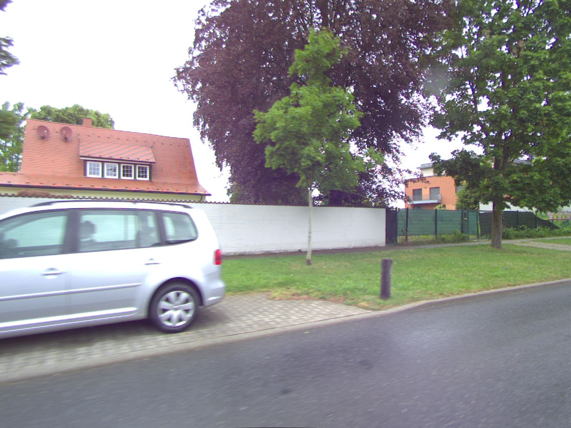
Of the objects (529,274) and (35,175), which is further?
(35,175)

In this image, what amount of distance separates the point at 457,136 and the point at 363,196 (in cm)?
500

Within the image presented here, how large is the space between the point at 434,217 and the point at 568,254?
7.22m

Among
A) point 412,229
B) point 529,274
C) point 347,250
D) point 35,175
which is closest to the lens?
point 529,274

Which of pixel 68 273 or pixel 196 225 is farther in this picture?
pixel 196 225

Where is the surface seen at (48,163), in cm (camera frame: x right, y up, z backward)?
(-1705, 350, -2489)

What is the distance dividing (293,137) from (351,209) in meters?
8.54

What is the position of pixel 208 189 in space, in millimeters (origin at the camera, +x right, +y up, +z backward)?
(-6049, 1829, -27604)

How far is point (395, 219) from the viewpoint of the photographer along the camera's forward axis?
1899cm

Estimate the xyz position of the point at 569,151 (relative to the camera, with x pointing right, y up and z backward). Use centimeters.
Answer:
(1078, 227, -1359)

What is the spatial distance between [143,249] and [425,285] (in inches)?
213

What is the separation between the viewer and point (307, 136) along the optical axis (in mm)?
9482

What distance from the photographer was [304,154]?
9132mm

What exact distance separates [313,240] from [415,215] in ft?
23.5

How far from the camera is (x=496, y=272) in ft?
29.6

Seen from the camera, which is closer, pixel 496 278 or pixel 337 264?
pixel 496 278

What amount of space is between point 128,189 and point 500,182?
2196 cm

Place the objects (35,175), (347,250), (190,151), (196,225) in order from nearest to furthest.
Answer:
1. (196,225)
2. (347,250)
3. (35,175)
4. (190,151)

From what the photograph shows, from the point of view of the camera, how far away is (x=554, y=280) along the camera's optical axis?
350 inches

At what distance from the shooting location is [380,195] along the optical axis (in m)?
17.8

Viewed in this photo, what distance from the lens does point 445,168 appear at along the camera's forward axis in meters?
16.9

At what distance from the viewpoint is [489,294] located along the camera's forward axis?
7183mm

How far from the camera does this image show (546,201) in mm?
14044
